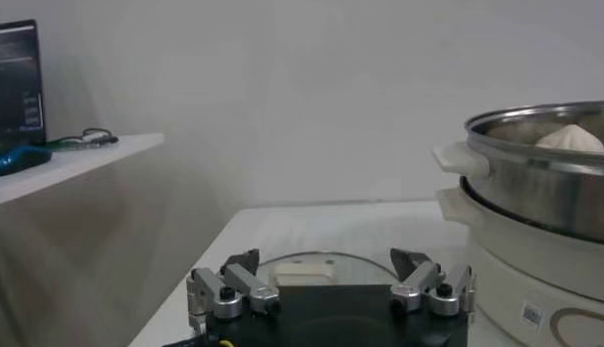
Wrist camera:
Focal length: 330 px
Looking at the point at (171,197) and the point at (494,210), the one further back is the point at (171,197).
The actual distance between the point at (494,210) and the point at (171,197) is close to 0.729 m.
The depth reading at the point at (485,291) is 0.368 m.
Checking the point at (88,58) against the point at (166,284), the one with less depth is the point at (88,58).
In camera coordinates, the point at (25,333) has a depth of 1.073 m.
